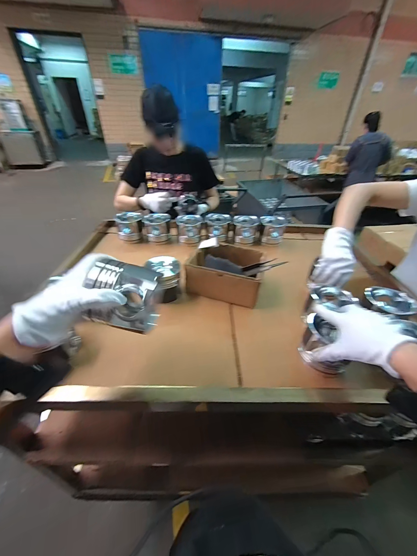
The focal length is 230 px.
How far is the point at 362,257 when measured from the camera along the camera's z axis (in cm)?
74.5

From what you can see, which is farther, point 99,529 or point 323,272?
point 99,529

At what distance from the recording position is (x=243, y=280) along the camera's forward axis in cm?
53.9

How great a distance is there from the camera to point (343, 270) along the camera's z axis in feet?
1.839

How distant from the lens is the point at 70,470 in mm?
680

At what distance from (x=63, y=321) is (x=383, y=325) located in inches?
17.74

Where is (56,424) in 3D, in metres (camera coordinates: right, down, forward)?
(-0.350, 0.336, 0.518)

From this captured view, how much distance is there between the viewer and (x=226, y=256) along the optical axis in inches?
26.41

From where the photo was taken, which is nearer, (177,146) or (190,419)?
(190,419)

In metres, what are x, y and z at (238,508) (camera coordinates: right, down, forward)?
(0.042, 0.323, 0.316)

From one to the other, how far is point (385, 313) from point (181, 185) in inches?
40.49

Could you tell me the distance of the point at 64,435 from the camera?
51.6 cm

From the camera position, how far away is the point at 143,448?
1.682 ft

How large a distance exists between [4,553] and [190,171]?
1.978 metres

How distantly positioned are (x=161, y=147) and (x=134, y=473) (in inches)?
50.56

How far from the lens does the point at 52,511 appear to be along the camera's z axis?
0.860 m

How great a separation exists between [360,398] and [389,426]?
28.8cm

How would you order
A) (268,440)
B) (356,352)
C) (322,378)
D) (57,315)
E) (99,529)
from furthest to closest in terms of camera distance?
(99,529)
(268,440)
(322,378)
(356,352)
(57,315)

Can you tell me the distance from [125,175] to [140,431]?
1.162m

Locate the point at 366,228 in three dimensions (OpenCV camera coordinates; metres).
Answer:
(1.671, -0.518, 2.380)

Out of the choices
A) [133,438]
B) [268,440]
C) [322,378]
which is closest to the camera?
[322,378]

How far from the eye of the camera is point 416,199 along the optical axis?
69.1 cm
